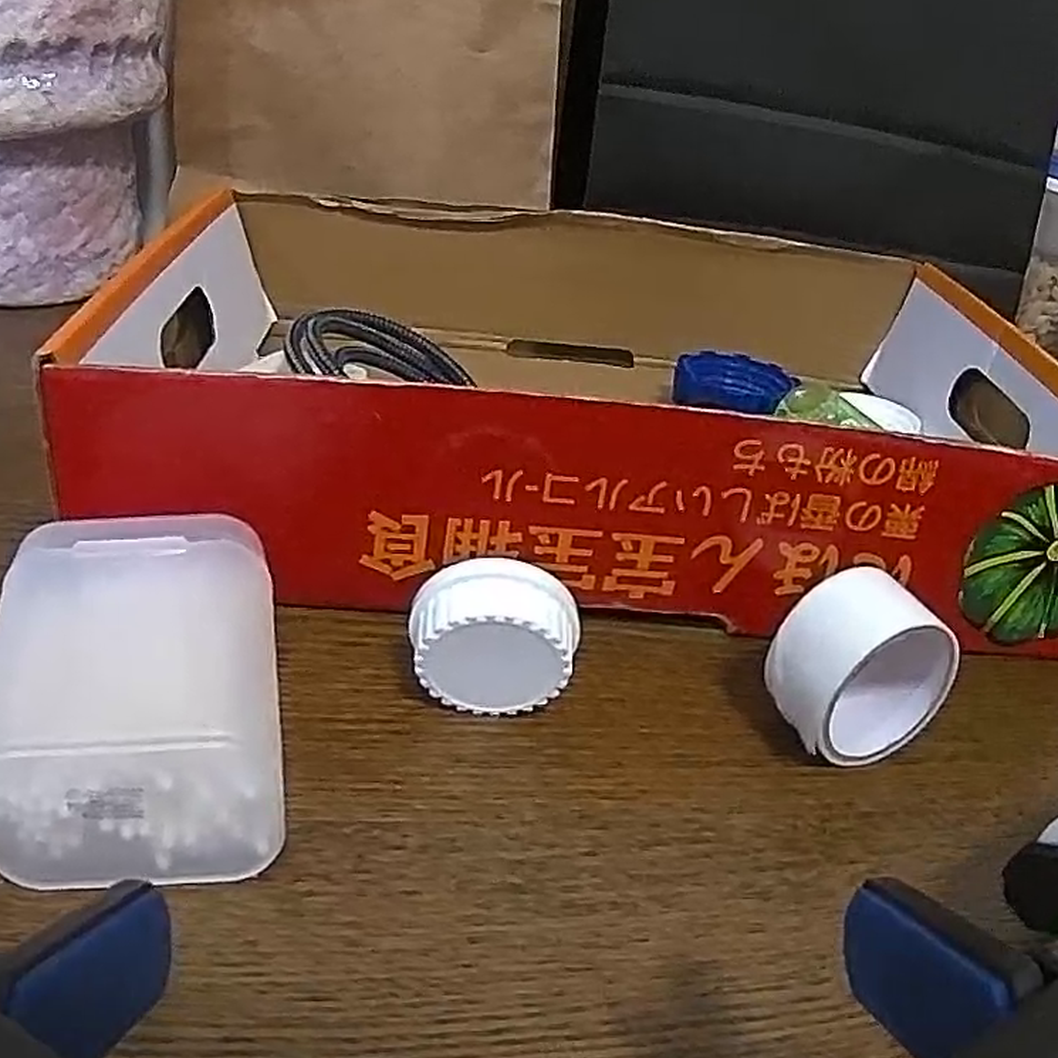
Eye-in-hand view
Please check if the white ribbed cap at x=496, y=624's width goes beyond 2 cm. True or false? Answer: True
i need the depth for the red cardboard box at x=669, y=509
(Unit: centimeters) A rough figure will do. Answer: 27 cm
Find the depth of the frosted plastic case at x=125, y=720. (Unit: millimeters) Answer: 191 mm
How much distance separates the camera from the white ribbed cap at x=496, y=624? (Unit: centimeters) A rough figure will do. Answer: 24 cm
